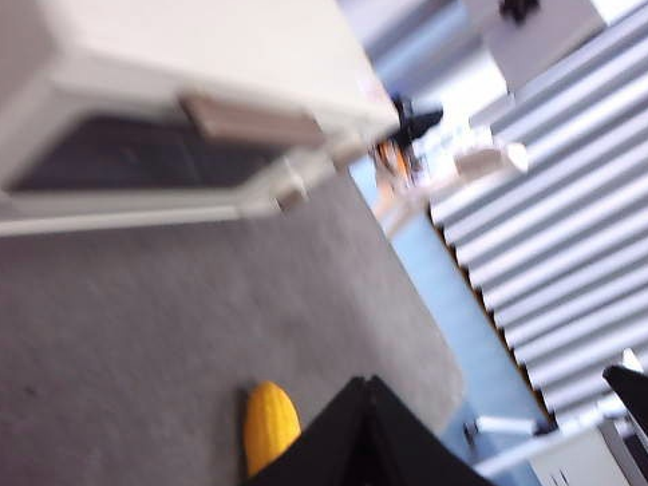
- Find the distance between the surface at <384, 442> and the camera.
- 97 millimetres
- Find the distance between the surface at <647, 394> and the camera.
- 375 millimetres
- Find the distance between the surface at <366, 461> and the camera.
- 112 millimetres
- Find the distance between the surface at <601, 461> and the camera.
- 1823 millimetres
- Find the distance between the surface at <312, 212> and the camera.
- 780 millimetres
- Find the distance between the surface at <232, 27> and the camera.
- 385 millimetres
